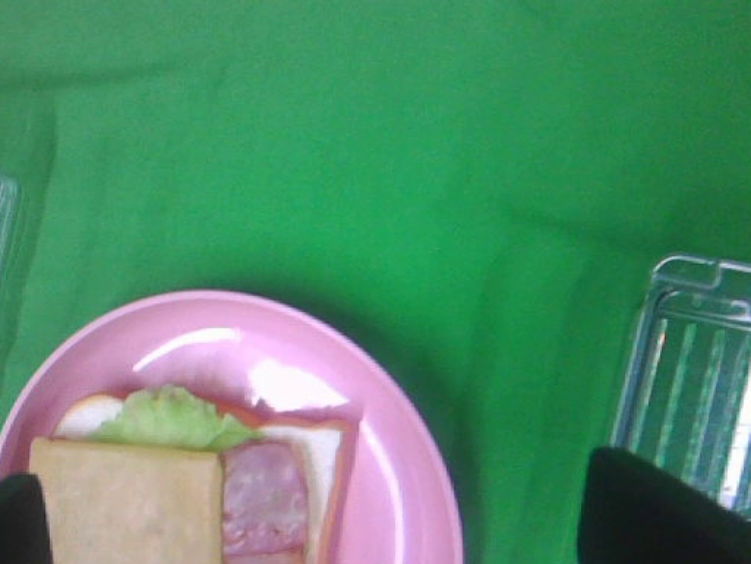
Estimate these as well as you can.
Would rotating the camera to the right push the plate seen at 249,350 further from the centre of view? yes
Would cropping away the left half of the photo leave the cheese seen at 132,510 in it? no
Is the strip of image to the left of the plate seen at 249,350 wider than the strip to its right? no
